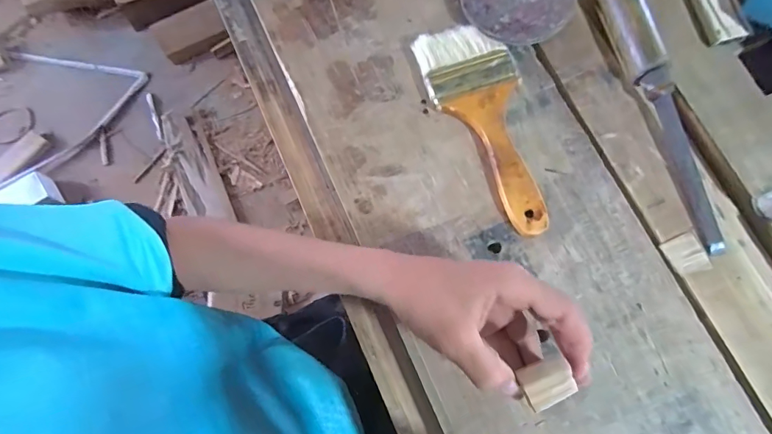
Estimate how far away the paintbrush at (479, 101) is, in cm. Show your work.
Edges: (456, 26), (525, 237)
Actual size across the line of sight ~ 17.6 cm
Size in pixels = sqrt((525 - 456)**2 + (237 - 26)**2) = 222 px
Focal length ~ 410 px
Depth = focal length * actual size / size in pixels = 410 * 17.6 / 222 = 32.5 cm
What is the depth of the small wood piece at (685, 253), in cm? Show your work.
Edges: (676, 236), (697, 272)
Actual size across the line of sight ~ 3.1 cm
Size in pixels = sqrt((697 - 676)**2 + (272 - 236)**2) = 42 px
Depth = focal length * actual size / size in pixels = 410 * 3.1 / 42 = 30.3 cm
